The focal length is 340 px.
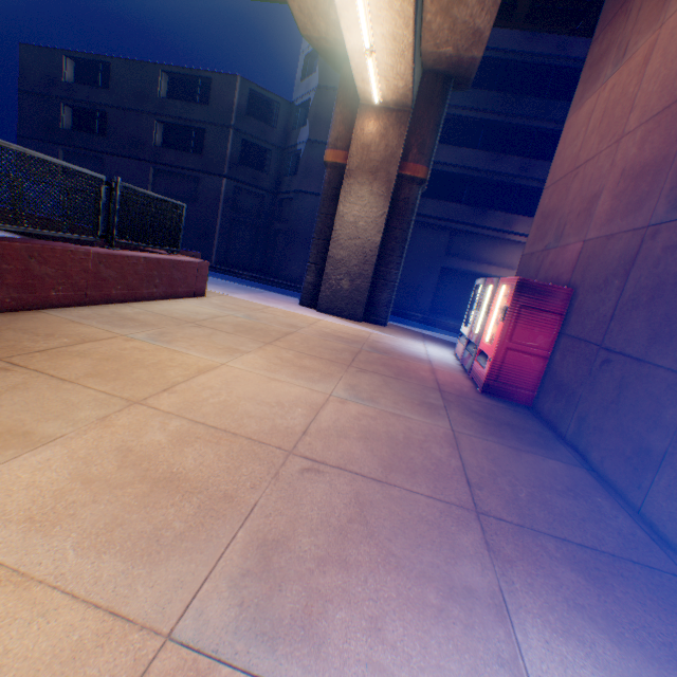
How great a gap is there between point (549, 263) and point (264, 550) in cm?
694

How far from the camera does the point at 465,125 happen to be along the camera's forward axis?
64.8 feet

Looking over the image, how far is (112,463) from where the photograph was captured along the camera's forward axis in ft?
7.32

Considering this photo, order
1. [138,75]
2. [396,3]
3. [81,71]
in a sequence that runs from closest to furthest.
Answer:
[396,3] → [138,75] → [81,71]

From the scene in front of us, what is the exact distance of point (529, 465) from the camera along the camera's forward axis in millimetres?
3559

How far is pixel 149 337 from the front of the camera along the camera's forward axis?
484 centimetres

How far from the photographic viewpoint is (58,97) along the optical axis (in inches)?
934

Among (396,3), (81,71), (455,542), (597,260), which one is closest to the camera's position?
(455,542)

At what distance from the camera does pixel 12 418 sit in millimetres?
2453

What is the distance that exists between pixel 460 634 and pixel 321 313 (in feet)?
31.2

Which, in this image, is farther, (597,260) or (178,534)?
(597,260)

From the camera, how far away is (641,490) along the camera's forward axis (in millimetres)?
3109

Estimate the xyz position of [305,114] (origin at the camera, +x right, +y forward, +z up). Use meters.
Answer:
(-2.25, 22.88, 15.12)

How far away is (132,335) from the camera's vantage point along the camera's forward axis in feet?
15.6

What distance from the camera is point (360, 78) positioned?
8.53 meters

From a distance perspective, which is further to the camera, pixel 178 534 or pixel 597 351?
pixel 597 351

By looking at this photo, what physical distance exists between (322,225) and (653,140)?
26.4 feet

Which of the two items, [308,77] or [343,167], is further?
[308,77]

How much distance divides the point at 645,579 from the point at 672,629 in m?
0.40

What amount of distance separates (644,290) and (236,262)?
24.1 m

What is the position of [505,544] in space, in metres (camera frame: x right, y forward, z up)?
(1.14, 2.32, -1.41)

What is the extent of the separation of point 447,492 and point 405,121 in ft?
33.1

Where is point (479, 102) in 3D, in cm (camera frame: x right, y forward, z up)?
(787, 1886, 1317)
